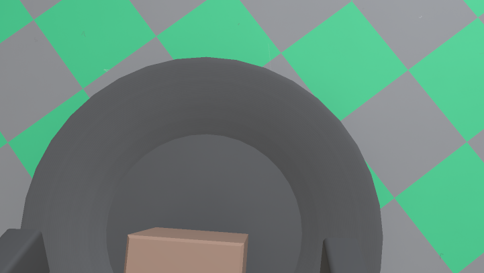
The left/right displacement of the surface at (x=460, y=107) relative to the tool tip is 13.5 cm to the right.
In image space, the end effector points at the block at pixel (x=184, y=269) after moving down.
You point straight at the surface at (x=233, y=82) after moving 0.3 cm to the right and 0.3 cm up.
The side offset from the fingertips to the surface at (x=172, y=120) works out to 3.2 cm to the left.
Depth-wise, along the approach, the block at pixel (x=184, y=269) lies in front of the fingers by 6.5 cm.
